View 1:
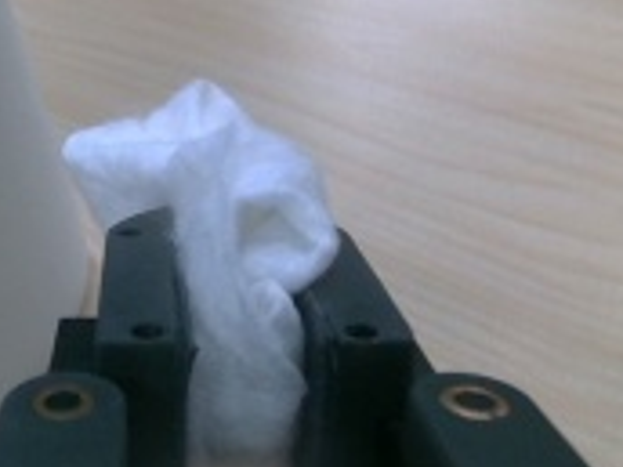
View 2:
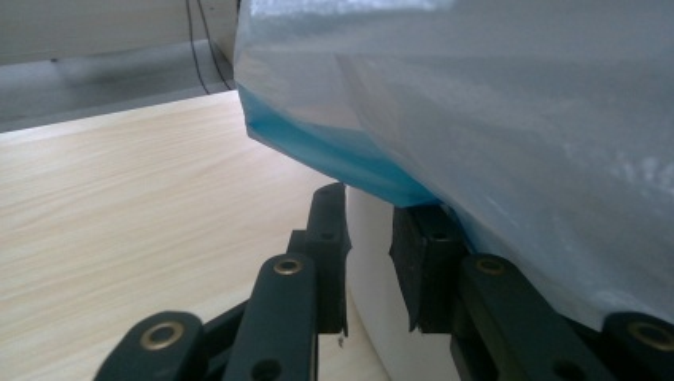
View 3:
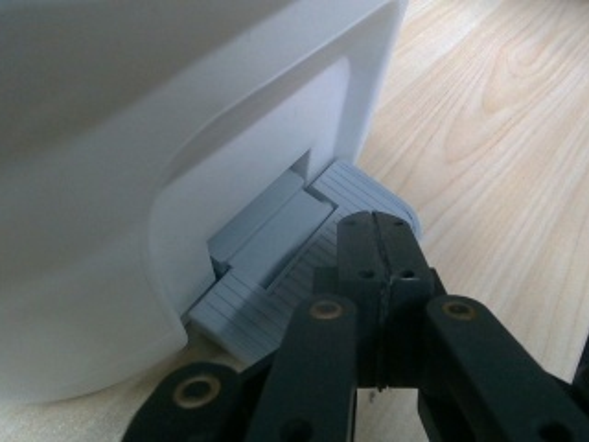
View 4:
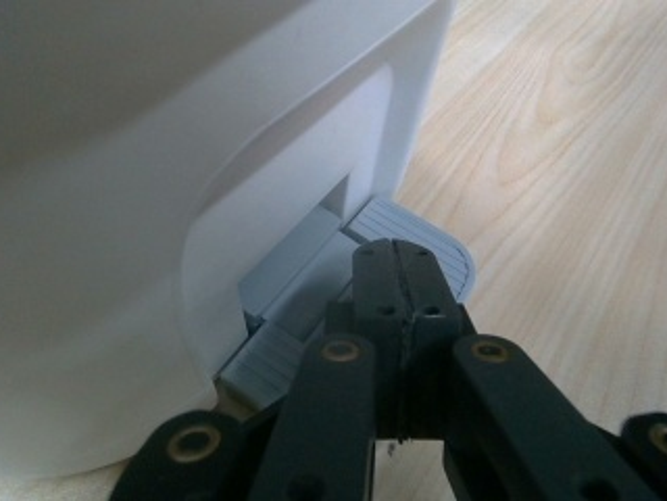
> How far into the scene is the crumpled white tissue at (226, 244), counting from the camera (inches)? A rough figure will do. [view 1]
4
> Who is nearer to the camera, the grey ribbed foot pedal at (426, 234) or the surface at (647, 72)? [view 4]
grey ribbed foot pedal at (426, 234)
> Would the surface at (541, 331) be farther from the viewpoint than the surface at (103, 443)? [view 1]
Yes
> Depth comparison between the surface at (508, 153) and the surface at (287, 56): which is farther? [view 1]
surface at (287, 56)
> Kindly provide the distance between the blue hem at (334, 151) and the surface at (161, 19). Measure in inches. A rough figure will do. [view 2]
55
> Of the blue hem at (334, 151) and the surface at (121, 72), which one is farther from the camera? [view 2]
surface at (121, 72)
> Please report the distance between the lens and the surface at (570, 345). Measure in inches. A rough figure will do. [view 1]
10
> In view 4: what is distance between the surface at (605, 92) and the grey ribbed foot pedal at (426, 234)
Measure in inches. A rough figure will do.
6
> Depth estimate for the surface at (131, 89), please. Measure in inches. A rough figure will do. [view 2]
59
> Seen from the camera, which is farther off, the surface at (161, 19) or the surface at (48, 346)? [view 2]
surface at (161, 19)
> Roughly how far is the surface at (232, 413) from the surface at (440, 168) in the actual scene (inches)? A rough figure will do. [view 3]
5
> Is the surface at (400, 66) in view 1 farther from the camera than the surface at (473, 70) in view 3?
Yes
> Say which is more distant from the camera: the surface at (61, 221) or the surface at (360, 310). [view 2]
surface at (61, 221)
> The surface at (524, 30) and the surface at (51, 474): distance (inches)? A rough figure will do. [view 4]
10
